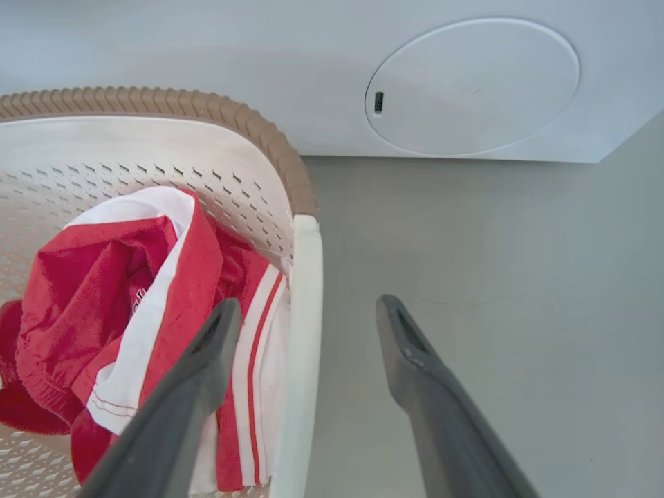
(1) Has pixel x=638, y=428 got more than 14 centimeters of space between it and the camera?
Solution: yep
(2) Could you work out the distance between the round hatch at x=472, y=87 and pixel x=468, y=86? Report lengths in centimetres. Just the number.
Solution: 0.2
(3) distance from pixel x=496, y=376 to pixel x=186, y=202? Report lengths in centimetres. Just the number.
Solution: 24.7
